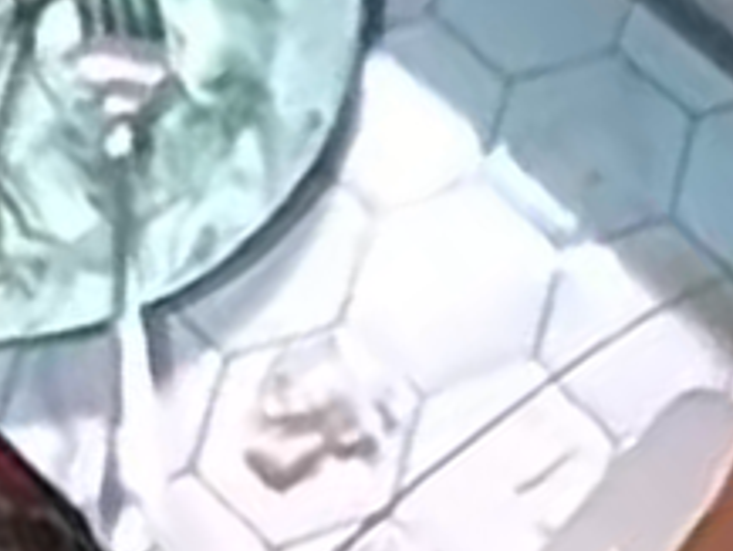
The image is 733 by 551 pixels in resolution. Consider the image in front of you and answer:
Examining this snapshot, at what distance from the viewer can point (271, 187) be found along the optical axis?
724 mm

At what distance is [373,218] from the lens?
0.75 meters

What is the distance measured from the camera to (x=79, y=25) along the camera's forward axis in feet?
2.52

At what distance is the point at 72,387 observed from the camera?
73.1 cm

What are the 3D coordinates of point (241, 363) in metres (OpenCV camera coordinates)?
(-0.037, 0.026, 0.732)

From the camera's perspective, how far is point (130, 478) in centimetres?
71.8

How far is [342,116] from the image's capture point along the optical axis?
737 millimetres

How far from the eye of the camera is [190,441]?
72.3cm

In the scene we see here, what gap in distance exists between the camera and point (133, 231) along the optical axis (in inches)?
28.63

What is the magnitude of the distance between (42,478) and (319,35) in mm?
156

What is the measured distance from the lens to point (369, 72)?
760mm

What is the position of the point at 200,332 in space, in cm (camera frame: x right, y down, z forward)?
(-5.0, 1.7, 74.1)

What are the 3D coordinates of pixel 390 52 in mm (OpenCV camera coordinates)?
(8, -71, 777)
